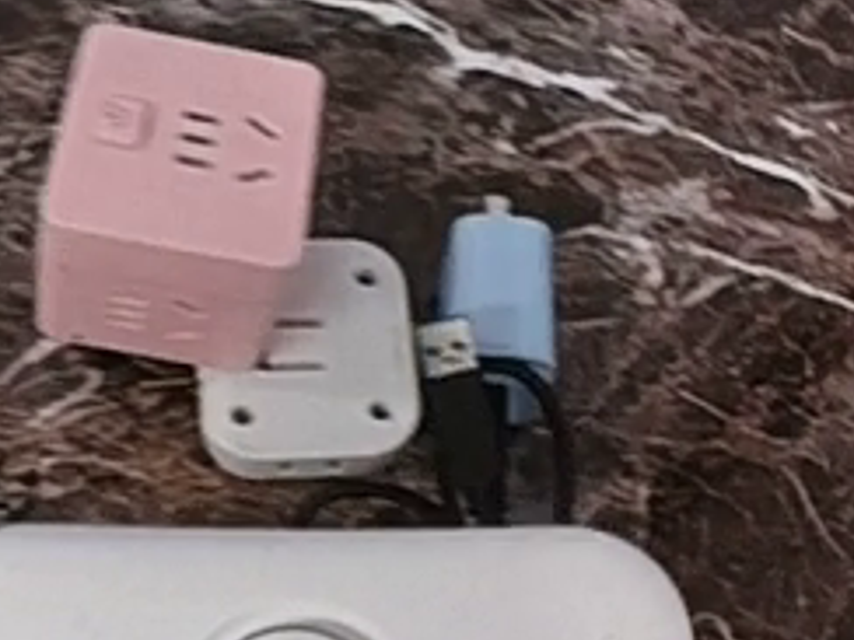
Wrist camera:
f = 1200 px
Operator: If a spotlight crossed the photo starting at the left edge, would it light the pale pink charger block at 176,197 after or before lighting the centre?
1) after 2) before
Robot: 2
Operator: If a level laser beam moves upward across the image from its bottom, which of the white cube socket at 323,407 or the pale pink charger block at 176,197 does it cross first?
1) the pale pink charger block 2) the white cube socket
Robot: 2
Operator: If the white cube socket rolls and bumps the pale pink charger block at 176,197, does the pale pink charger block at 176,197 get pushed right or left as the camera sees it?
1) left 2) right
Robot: 1
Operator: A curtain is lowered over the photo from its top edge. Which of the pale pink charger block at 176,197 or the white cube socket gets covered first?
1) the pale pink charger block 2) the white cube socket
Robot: 1
